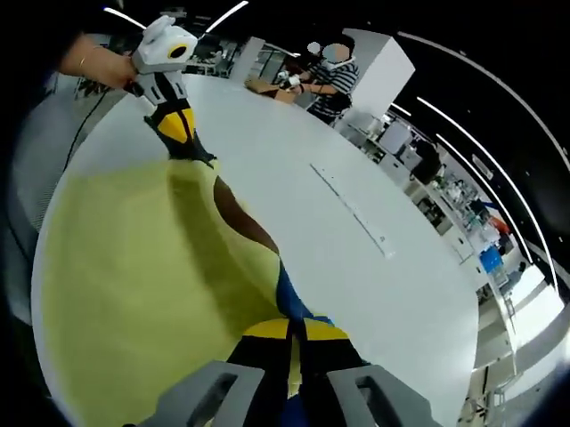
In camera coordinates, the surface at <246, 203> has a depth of 26.2 cm.
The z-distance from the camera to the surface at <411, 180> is 185.3 cm.
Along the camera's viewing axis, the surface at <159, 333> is 10.5 cm out.
